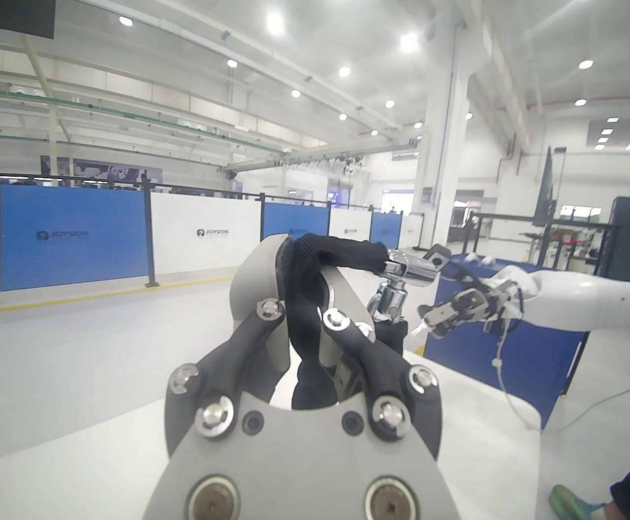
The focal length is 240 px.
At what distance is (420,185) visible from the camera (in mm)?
5173

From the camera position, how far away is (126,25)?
327.0cm

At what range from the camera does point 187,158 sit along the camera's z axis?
5.723 meters

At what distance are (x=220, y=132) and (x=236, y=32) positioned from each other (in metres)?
2.762

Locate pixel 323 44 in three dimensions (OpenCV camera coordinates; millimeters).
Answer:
(304, -3808, 3963)

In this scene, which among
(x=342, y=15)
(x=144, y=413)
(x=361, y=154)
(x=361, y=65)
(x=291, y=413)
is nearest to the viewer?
(x=291, y=413)

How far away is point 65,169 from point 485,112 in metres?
9.415

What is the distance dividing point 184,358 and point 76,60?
5161mm

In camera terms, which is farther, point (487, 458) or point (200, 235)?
point (200, 235)

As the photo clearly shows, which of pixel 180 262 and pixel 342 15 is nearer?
pixel 180 262

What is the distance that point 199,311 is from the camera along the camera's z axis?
2227 millimetres

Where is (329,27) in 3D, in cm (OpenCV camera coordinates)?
(38.1, -383.0, 365.5)

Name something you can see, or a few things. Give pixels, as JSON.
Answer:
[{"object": "polished chrome barrel", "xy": [412, 271]}]

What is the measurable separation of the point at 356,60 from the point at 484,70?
2612 mm

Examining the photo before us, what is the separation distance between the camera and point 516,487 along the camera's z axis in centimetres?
31.7

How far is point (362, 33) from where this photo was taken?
379.2 cm

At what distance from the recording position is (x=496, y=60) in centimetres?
386.0

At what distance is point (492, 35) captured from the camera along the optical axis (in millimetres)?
3590
